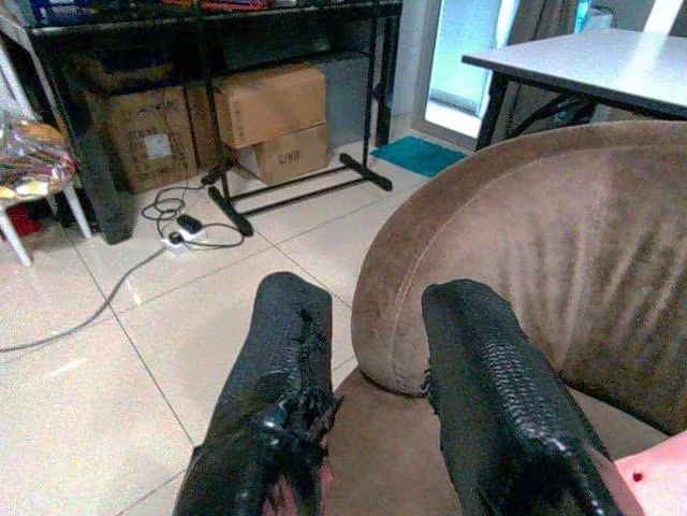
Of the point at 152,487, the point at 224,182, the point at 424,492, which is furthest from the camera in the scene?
the point at 224,182

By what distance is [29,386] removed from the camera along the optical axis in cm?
106.1

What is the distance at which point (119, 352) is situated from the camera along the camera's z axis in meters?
1.14

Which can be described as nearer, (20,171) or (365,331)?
(365,331)

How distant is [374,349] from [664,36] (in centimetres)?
106.8

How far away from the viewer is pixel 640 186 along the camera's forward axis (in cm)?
53.3

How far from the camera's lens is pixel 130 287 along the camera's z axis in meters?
1.33

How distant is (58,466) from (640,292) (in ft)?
3.61

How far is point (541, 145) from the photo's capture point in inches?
22.45

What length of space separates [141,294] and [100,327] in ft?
0.48

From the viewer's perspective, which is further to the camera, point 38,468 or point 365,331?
point 38,468

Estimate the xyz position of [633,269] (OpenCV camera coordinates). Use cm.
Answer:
(35.5, 2.0, 53.7)

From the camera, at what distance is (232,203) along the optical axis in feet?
5.56

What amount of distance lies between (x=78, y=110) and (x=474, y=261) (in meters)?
1.26

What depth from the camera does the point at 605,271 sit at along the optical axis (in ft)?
1.79

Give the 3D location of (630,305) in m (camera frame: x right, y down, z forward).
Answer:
(0.356, 0.066, 0.545)

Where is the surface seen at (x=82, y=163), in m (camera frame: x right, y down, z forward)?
(-0.808, -0.274, 1.347)

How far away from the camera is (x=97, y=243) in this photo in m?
1.50

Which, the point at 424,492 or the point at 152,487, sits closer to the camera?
the point at 424,492

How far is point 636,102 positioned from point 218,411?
799 millimetres

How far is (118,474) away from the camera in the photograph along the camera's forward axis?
89.6 cm

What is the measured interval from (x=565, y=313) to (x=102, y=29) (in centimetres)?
133.7

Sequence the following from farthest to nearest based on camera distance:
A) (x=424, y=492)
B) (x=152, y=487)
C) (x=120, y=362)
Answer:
(x=120, y=362) > (x=152, y=487) > (x=424, y=492)
